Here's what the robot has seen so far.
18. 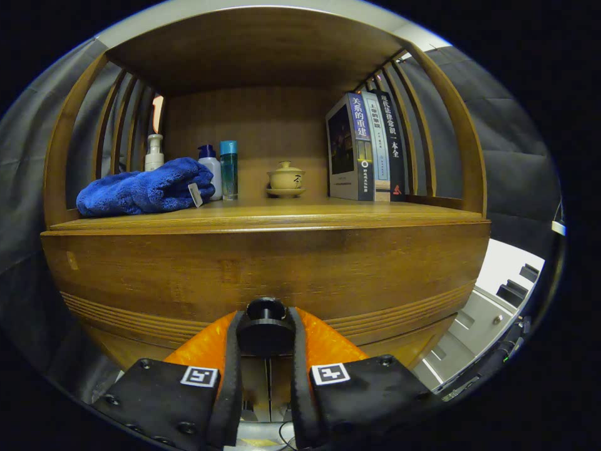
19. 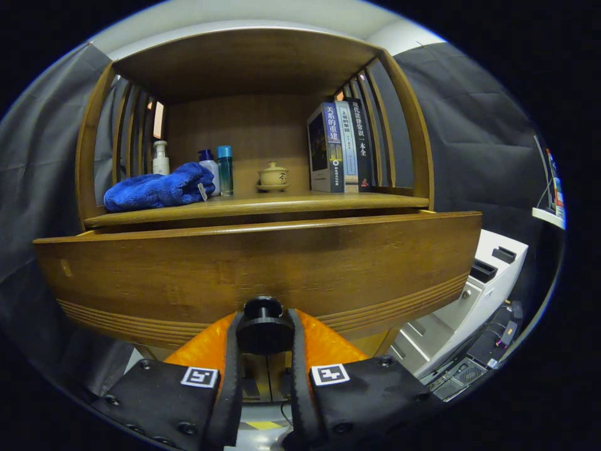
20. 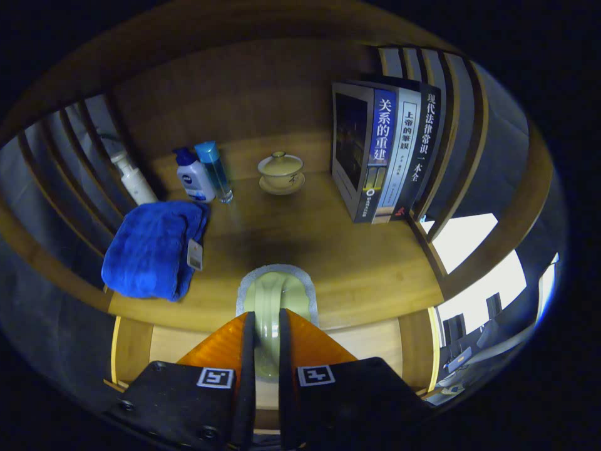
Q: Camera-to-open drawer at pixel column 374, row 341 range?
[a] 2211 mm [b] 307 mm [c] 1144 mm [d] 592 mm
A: b
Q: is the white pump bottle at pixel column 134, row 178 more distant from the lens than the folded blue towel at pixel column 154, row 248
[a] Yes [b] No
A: a
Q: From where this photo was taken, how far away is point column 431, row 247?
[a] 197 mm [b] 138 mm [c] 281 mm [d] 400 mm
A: c
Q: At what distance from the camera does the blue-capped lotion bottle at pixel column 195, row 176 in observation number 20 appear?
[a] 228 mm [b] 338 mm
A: b
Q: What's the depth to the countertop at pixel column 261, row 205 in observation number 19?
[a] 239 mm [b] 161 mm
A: a
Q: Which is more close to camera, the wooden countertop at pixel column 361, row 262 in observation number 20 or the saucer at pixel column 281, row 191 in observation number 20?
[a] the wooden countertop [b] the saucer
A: a
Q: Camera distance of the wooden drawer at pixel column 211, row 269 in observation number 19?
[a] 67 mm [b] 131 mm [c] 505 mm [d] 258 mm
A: b
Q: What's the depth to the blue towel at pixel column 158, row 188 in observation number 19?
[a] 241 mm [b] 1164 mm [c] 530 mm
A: a
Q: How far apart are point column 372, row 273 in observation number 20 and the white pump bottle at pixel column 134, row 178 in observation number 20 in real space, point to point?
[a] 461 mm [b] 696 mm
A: a
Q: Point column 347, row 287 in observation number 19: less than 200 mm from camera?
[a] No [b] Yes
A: b
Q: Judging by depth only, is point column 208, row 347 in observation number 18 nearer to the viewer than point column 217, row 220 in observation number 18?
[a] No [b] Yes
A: b
